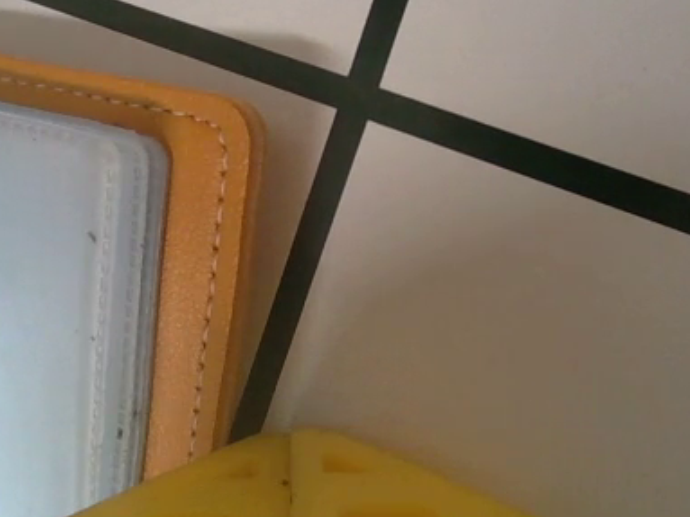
Less than 5 in between the lens and pixel (429,204)? Yes or no?
Answer:
yes
Distance, pixel (119,179) to pixel (390,244), in inches?
Answer:
1.3
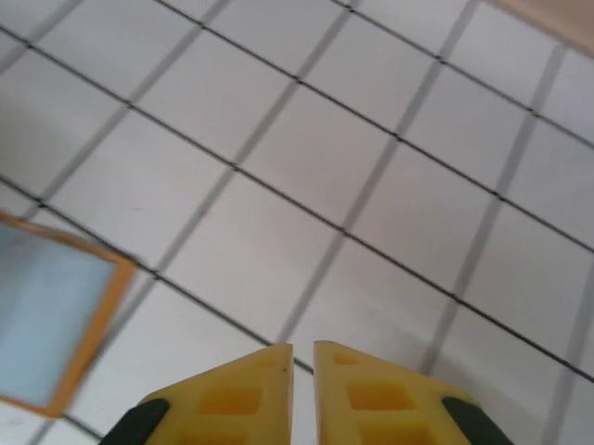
Less than 30 in between the lens and pixel (470,192)? Yes or no?
Answer:
yes
Distance, pixel (200,63) to pixel (164,254), in inches?
Answer:
6.6
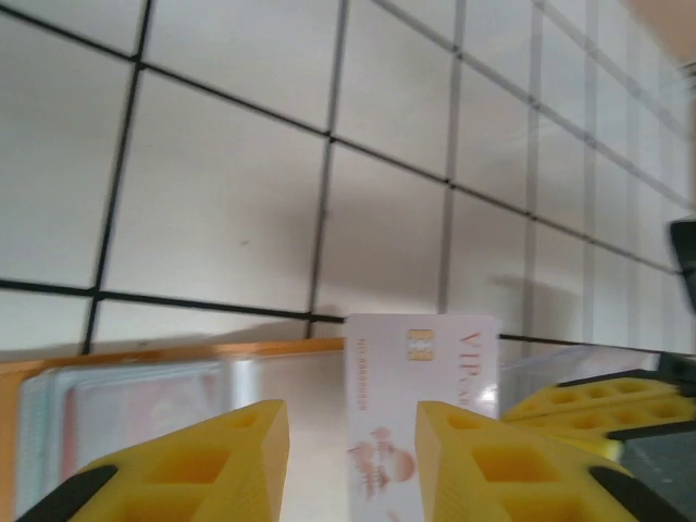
Less than 10 in between the lens and pixel (480,325)? Yes or no?
Answer:
yes
Distance, pixel (550,308) to pixel (649,419), in inches?
Answer:
9.5
